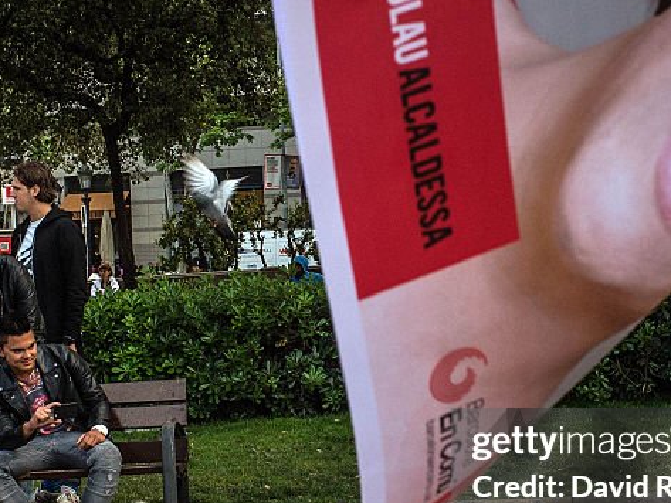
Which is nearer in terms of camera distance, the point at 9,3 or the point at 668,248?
the point at 668,248

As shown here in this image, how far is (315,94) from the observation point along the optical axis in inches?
66.3

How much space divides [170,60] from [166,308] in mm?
14734

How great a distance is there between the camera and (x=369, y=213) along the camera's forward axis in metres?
1.70

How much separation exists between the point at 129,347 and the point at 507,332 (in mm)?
12522

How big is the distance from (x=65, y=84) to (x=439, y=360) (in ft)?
88.0

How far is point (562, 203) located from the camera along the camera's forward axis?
1.85 m

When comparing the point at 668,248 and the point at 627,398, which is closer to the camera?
the point at 668,248

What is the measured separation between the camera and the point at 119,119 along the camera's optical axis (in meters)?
27.8

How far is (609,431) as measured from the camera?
9.17 metres

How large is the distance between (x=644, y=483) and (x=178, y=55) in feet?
63.8

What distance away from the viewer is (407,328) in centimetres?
175

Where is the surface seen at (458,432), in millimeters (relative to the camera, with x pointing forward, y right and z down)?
(1806, 130, 191)

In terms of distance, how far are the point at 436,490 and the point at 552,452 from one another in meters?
7.02

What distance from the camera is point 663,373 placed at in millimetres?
14199

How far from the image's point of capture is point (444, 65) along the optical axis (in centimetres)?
174

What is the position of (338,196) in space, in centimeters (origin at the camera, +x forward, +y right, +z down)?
(168, 0, -5)

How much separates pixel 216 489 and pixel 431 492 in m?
9.83

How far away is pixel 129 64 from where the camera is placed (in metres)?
27.8

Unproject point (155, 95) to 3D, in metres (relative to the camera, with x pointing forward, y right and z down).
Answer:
(28.26, -2.95, -2.56)

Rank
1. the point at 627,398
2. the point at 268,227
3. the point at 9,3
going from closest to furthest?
1. the point at 627,398
2. the point at 9,3
3. the point at 268,227

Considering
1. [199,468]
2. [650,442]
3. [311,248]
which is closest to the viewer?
[650,442]

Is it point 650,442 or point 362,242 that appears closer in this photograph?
point 362,242
